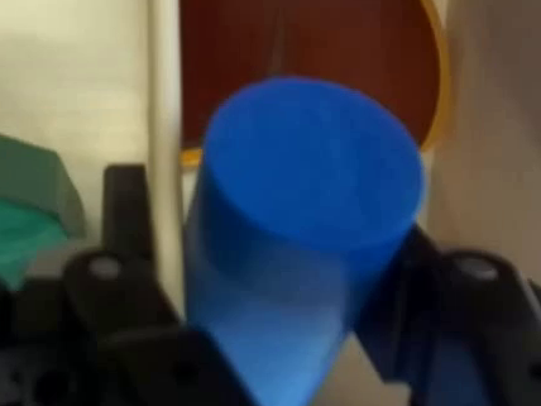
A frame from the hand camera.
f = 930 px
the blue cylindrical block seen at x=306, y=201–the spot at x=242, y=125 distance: 16 mm
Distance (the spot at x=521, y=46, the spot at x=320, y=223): 79 mm
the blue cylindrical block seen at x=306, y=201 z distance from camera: 136 mm
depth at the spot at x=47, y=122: 216 mm
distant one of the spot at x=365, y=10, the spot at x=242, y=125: the spot at x=365, y=10
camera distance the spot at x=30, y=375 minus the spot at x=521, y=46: -76 mm
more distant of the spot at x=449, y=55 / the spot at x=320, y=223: the spot at x=449, y=55
